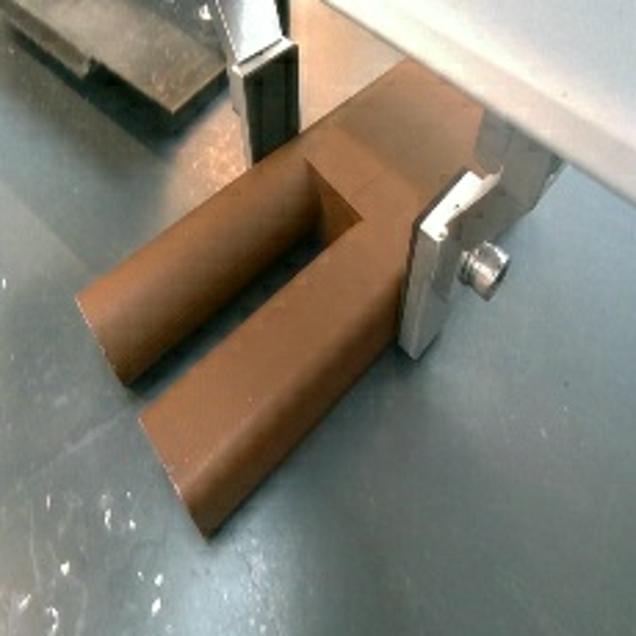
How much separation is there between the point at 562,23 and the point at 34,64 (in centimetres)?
22.4

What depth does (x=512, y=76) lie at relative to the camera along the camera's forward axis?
0.225ft

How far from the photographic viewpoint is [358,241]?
0.132 meters

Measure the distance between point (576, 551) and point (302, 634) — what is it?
0.075 m

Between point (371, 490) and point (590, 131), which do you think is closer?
point (590, 131)

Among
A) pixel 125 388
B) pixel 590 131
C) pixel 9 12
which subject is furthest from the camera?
pixel 9 12

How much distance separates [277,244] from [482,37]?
0.290 ft

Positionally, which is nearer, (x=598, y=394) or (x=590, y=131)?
(x=590, y=131)

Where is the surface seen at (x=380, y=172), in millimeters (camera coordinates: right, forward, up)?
(21, 145, 37)

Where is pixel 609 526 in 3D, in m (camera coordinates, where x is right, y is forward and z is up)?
(0.081, 0.117, -0.044)

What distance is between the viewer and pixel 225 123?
7.33 inches

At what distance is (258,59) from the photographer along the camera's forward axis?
14.0 centimetres

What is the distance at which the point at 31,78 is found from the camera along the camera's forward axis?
19.6 cm

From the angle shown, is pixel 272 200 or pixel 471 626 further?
pixel 272 200

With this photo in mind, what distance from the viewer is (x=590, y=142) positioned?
6.3 centimetres

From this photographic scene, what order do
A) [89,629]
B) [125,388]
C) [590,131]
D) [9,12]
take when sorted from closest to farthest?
[590,131], [89,629], [125,388], [9,12]

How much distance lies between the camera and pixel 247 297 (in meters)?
0.148

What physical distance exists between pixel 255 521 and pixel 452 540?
2.10 inches

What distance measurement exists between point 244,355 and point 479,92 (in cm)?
7.2

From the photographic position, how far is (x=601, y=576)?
0.367 feet

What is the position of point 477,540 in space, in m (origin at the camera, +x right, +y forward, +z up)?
(0.043, 0.115, -0.045)

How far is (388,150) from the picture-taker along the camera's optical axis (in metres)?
0.150

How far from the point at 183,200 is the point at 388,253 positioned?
83 mm
